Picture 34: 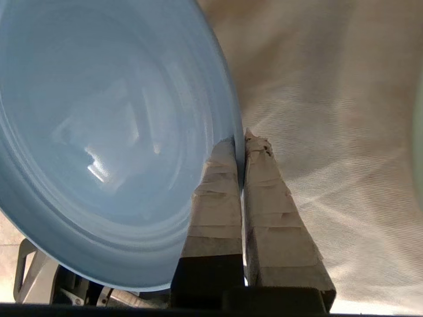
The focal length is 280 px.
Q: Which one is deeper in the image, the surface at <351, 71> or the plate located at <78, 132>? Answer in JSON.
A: {"estimate": "plate located at <78, 132>"}
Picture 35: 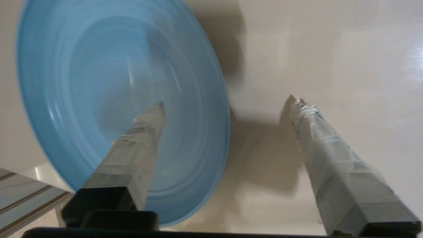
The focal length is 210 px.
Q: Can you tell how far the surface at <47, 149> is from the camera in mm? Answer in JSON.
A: {"estimate_mm": 191}
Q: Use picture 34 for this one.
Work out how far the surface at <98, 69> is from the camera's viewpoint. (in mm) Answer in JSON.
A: {"estimate_mm": 161}
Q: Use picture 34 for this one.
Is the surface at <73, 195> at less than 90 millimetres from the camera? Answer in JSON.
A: {"estimate": false}
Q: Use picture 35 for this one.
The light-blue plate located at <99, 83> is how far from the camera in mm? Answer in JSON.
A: {"estimate_mm": 187}
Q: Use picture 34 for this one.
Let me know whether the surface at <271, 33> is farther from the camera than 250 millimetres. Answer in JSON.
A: {"estimate": false}
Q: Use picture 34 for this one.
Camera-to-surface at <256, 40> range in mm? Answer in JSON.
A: {"estimate_mm": 145}
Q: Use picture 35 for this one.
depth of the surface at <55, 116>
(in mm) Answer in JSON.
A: {"estimate_mm": 201}
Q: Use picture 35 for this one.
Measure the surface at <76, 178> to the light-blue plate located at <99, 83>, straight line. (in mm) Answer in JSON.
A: {"estimate_mm": 96}
